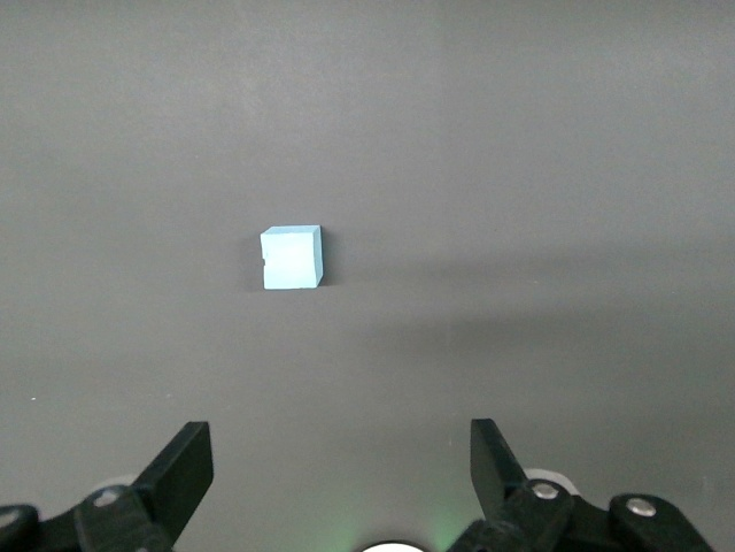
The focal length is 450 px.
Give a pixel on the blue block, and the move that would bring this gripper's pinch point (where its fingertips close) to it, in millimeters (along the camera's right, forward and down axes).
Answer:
(292, 260), offset (-76, 322, -85)

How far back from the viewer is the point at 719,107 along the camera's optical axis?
1.626 ft

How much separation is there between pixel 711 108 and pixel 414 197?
34.6 cm

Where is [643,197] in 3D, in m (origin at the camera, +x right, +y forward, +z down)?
(0.323, 0.523, -0.099)

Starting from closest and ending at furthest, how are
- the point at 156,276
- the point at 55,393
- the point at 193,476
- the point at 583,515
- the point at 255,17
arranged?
the point at 583,515
the point at 193,476
the point at 255,17
the point at 156,276
the point at 55,393

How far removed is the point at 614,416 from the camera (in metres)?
0.599

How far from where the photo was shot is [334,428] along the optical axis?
0.611 metres

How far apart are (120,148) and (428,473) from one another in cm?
58.0

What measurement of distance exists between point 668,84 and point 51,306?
791 millimetres

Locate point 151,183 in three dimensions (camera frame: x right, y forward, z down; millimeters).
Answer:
(-263, 529, -117)

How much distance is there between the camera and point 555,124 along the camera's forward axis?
19.82 inches

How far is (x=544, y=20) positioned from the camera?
0.476 meters

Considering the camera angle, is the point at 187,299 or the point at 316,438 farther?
the point at 316,438

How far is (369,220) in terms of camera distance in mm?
536

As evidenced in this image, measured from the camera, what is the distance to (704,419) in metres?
0.597

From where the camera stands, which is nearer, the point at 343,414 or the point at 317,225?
the point at 317,225

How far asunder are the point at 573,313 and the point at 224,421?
1.594 ft

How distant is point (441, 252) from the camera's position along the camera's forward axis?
54.5 cm
